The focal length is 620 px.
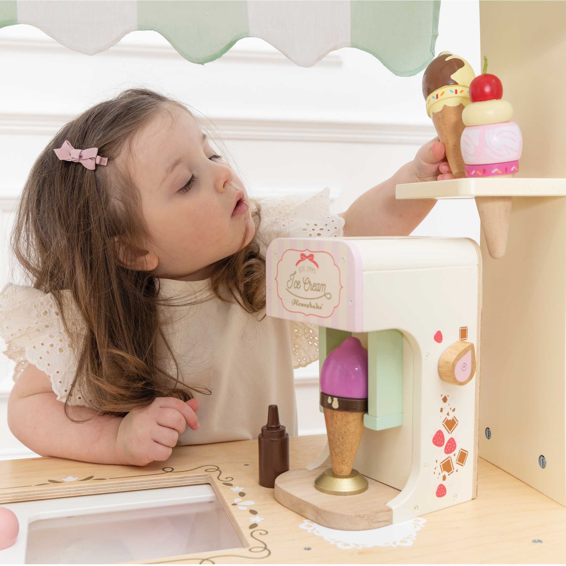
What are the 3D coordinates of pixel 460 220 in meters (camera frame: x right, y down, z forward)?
(0.49, -0.17, 1.71)

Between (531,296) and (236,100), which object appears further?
(236,100)

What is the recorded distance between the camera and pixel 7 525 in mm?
530

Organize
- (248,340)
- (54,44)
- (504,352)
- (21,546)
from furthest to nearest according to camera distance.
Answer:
1. (54,44)
2. (248,340)
3. (504,352)
4. (21,546)

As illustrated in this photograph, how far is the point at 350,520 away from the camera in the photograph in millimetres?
517

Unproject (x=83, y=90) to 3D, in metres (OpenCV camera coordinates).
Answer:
(-0.46, -0.44, 1.44)

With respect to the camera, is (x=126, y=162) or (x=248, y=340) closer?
(x=126, y=162)

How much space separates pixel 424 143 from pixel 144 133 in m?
1.03

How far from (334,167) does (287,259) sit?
1.06 metres

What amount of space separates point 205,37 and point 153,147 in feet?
0.59

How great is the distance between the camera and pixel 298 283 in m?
0.54

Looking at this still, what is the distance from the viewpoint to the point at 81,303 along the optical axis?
2.57 feet

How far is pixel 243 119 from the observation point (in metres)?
1.47

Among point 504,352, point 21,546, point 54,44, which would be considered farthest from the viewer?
point 54,44

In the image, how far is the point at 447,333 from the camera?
56 cm

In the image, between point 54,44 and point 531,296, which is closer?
point 531,296

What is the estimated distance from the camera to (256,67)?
4.91 ft

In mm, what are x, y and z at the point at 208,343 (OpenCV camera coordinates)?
(-110, 90, 921)

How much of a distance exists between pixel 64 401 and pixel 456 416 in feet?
1.51

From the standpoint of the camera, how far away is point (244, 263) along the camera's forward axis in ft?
2.94

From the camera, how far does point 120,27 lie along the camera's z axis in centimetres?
60

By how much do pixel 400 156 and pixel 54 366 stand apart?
1.11m

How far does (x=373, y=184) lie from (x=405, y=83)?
0.27 metres
